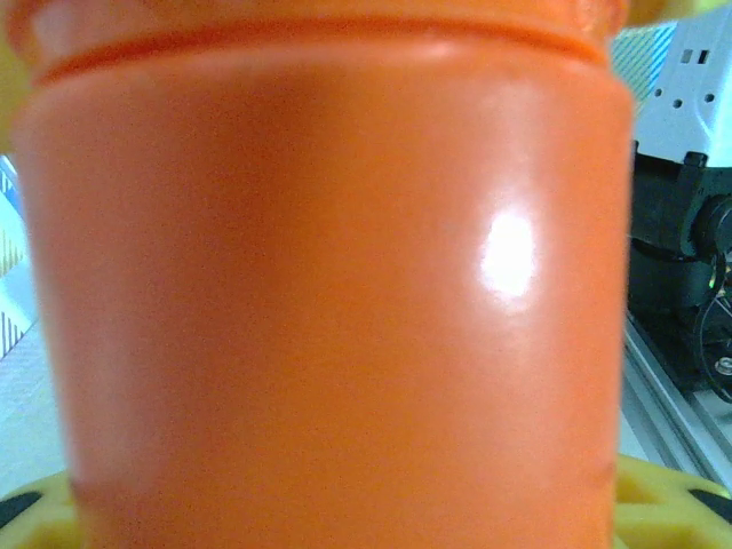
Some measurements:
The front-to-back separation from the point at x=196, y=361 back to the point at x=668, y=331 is 330 mm.
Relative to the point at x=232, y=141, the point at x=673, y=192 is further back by 274 mm.
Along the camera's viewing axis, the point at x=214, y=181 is 45 mm out.
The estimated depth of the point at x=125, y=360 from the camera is 50 mm.
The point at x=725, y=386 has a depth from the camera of 326 mm.
